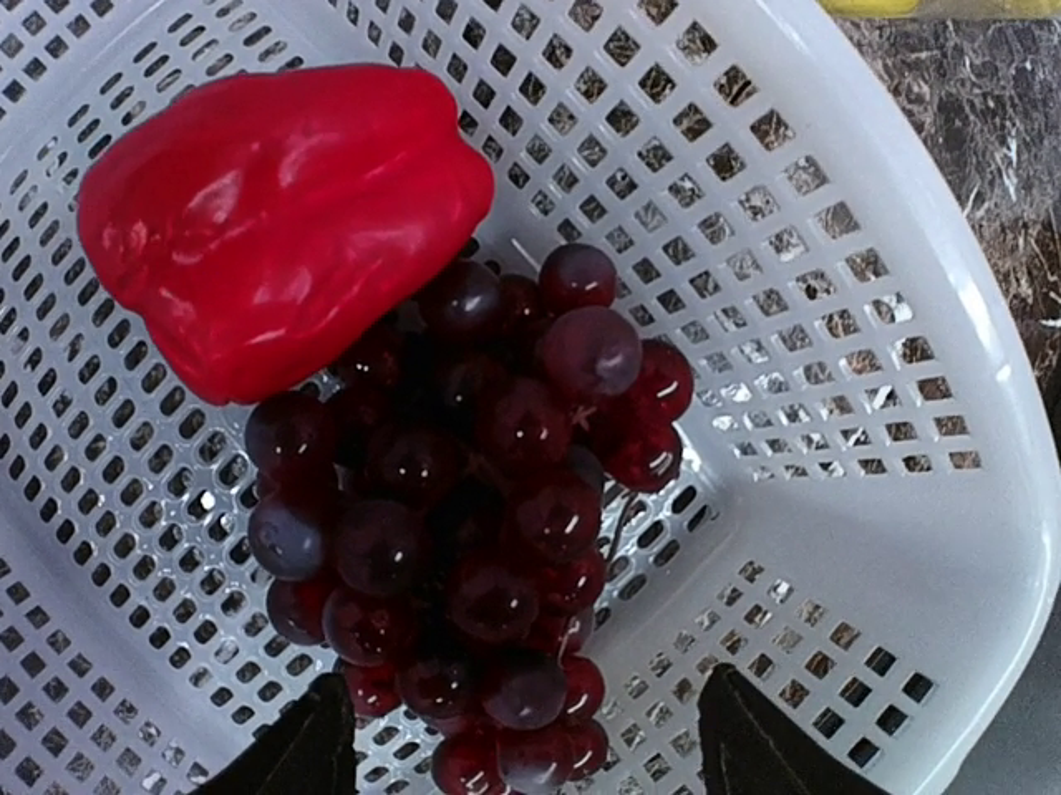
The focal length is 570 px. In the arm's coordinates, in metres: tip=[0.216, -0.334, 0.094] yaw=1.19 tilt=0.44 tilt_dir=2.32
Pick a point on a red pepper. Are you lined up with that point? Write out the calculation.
Red pepper: pixel (285, 206)
Going straight down, the gripper lands at: (507, 646)
Error right in the picture ~ -0.042 m
Error up in the picture ~ 0.091 m
Picture right, in the arm's axes = (cos(yaw), sin(yaw)) = (cos(1.19), sin(1.19)) = (0.372, 0.928)
Picture up, in the arm's axes = (-sin(yaw), cos(yaw)) = (-0.928, 0.372)
Move = error right * picture right + error up * picture up = -0.042 * (0.372, 0.928) + 0.091 * (-0.928, 0.372) = (-0.100, -0.005) m
Target = tip + move = (0.216, -0.334) + (-0.100, -0.005) = (0.116, -0.339) m
Distance to move = sqrt((-0.100)**2 + (-0.005)**2) = 0.100 m
Lined up (within 0.02 m)? 0.100 >= 0.02, so no
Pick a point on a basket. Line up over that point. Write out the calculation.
Basket: pixel (849, 545)
Going straight down, the gripper lands at: (507, 646)
Error right in the picture ~ 0.098 m
Error up in the picture ~ 0.010 m
Picture right, in the arm's axes = (cos(yaw), sin(yaw)) = (cos(1.19), sin(1.19)) = (0.372, 0.928)
Picture up, in the arm's axes = (-sin(yaw), cos(yaw)) = (-0.928, 0.372)
Move = error right * picture right + error up * picture up = 0.098 * (0.372, 0.928) + 0.010 * (-0.928, 0.372) = (0.027, 0.095) m
Target = tip + move = (0.216, -0.334) + (0.027, 0.095) = (0.243, -0.239) m
Distance to move = sqrt(0.027**2 + 0.095**2) = 0.099 m
Lined up to begin with (within 0.02 m)? 0.099 >= 0.02, so no
